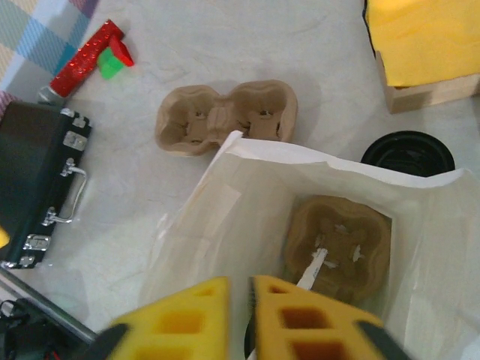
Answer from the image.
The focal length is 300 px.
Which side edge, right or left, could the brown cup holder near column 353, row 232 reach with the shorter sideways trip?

right

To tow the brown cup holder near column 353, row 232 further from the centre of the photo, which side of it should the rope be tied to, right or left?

right

